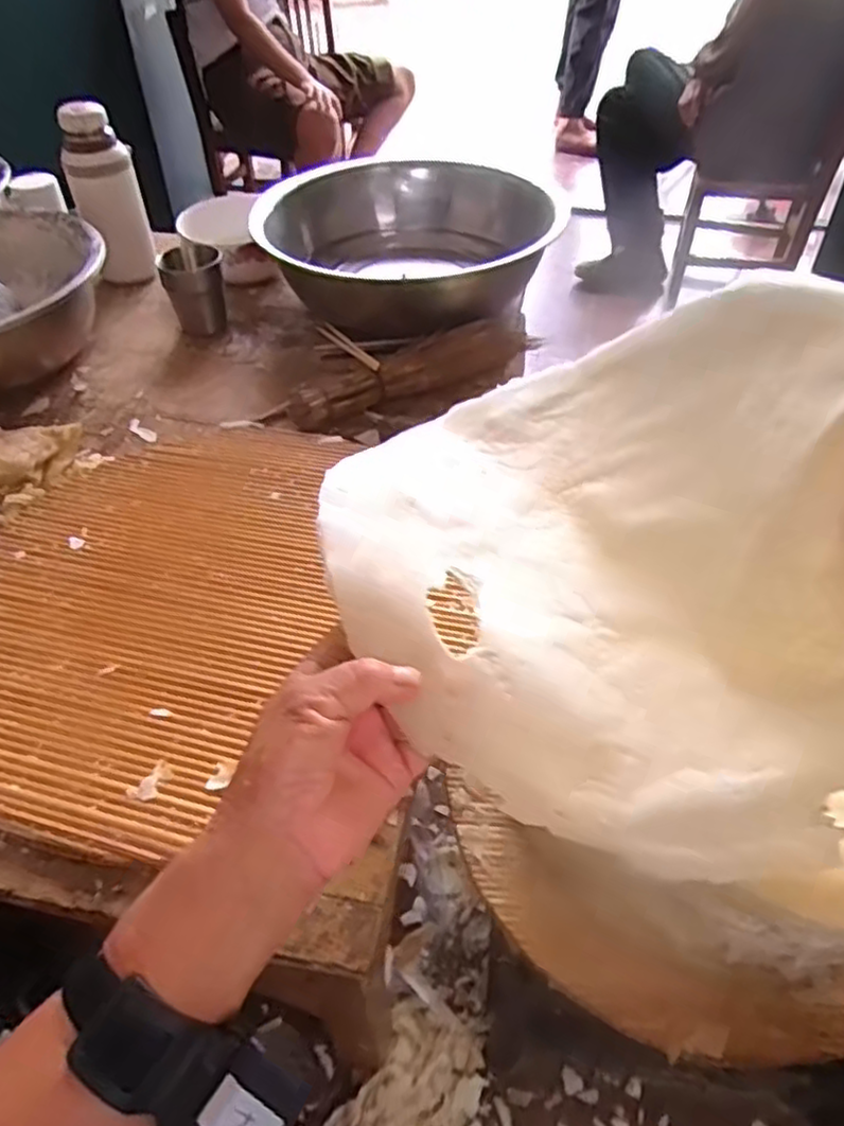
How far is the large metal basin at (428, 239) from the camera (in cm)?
91.8
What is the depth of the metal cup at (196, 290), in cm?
89.0
